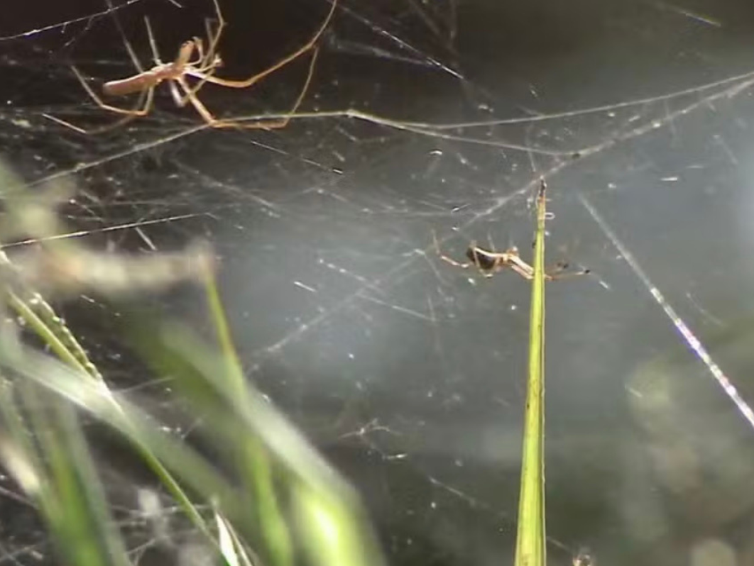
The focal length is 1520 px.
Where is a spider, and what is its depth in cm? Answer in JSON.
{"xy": [502, 263], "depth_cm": 13.7}
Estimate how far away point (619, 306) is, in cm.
14.5
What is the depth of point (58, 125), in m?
0.14
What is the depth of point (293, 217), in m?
0.14
